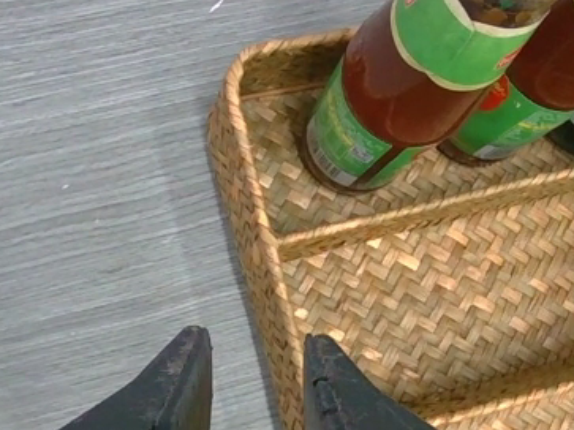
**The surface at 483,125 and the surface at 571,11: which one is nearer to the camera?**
The surface at 571,11.

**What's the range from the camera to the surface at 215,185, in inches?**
13.1 inches.

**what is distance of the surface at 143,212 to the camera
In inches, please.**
12.8 inches.

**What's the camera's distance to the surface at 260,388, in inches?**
12.5 inches.

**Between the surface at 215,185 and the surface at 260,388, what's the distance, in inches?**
3.9 inches.

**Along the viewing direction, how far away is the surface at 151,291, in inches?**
12.5 inches.

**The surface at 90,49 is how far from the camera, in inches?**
13.2 inches.

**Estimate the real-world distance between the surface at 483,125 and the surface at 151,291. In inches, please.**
6.7 inches.

